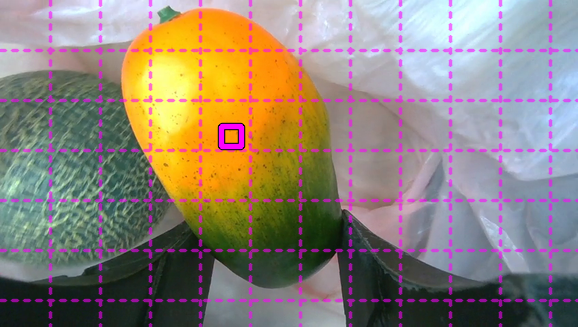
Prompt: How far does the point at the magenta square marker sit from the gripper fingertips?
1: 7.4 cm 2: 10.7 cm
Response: 1

